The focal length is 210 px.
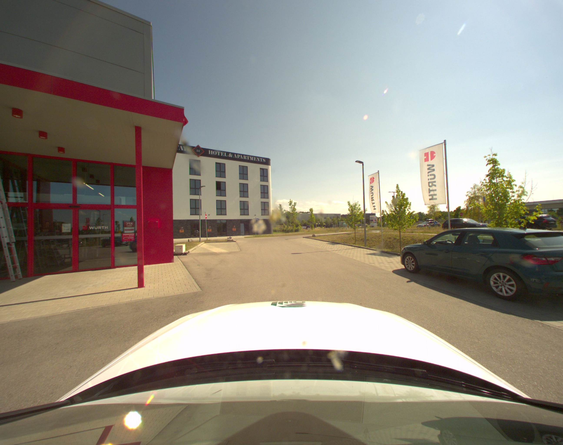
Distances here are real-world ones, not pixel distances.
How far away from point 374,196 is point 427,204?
648cm

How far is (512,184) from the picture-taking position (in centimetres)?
950

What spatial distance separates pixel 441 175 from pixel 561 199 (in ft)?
246

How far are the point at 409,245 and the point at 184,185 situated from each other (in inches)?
1300

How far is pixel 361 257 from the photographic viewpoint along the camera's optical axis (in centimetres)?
1005

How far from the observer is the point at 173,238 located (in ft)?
29.7

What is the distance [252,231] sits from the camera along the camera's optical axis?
126 ft

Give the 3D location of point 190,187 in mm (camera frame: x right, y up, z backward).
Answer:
(-15176, 5299, -33799)

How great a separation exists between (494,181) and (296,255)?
34.6 feet

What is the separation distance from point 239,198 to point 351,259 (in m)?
30.6

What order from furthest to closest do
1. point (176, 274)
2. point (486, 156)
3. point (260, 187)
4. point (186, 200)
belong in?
point (260, 187), point (186, 200), point (486, 156), point (176, 274)

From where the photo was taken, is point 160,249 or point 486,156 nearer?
point 160,249

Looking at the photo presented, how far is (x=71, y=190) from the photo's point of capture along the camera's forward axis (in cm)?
749

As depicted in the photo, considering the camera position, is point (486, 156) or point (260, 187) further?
point (260, 187)

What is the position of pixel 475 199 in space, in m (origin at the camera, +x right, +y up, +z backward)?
(9.60, 1.08, -10.66)

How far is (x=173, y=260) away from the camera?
29.6 ft

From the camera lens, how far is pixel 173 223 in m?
9.14

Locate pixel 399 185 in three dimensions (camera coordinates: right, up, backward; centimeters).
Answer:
(912, 281, -1684)

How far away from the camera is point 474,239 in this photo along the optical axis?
5224 mm

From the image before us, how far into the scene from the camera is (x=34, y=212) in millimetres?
8123

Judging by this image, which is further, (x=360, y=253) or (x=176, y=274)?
(x=360, y=253)

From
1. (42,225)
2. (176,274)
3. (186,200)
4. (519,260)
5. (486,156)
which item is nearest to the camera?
(519,260)

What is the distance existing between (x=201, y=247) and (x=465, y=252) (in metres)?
15.5
